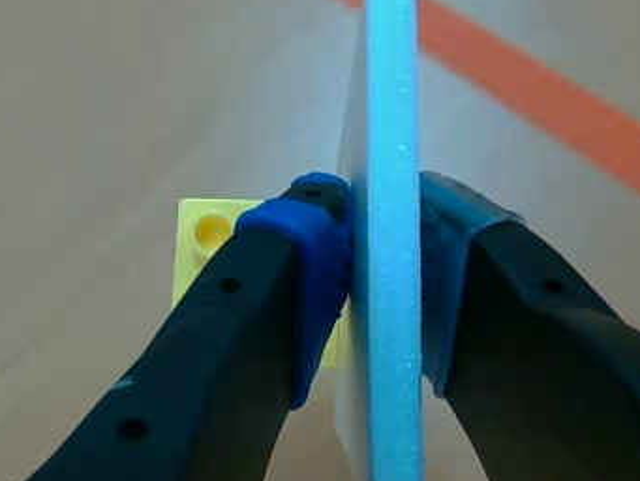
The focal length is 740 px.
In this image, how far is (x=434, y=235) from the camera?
0.416ft

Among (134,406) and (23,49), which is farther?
(23,49)

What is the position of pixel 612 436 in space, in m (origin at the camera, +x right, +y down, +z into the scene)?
(0.033, 0.022, 0.084)

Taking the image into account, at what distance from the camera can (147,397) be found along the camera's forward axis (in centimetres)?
8.2

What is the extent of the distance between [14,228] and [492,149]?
0.152 metres

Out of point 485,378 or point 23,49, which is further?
point 23,49

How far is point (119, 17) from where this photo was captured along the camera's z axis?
0.261 m

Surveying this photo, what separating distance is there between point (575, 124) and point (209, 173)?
0.114 metres

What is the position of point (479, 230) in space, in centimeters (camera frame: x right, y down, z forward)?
(2.5, -0.2, 11.5)

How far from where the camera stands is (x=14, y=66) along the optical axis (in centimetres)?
25.8

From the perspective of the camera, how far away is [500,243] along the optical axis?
0.112m

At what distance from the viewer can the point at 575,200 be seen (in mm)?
216

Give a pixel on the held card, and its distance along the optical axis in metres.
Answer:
[395,138], 0.107 metres

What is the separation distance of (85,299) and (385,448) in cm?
14.5

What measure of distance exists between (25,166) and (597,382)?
0.678 ft

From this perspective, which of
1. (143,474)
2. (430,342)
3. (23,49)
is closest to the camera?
(143,474)

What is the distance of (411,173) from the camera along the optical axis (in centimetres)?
10.7

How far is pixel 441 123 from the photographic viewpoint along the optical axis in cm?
23.0
